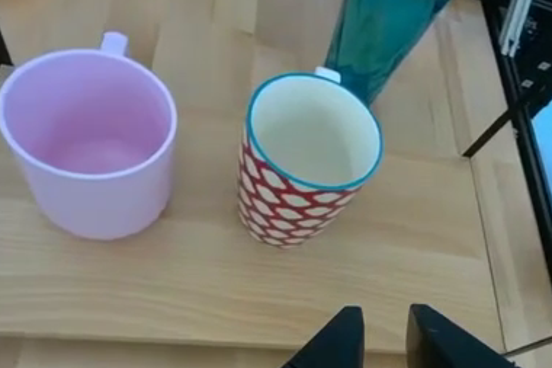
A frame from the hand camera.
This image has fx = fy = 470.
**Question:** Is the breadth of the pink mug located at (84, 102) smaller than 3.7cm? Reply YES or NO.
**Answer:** NO

